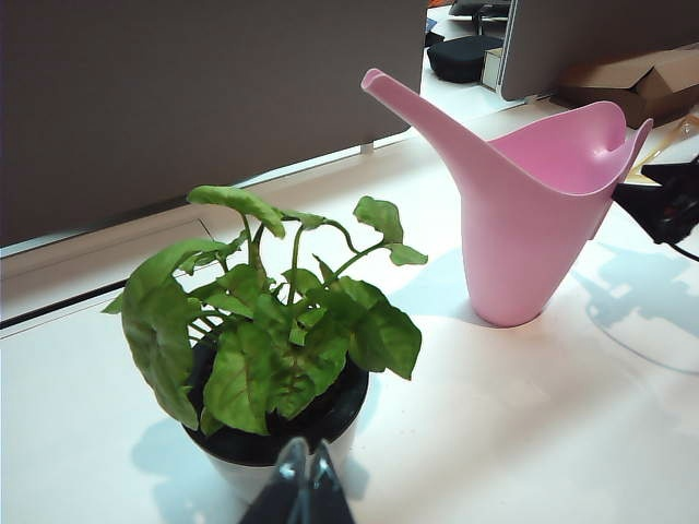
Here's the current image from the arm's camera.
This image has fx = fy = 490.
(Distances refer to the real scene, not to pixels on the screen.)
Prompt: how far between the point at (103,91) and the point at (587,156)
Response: 54.4 cm

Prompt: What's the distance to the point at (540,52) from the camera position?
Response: 94.6 cm

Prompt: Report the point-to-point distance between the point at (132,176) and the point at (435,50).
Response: 76.1 cm

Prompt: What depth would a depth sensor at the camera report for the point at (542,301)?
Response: 53.4 cm

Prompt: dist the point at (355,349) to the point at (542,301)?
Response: 31.8 cm

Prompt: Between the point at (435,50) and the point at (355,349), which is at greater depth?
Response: the point at (435,50)

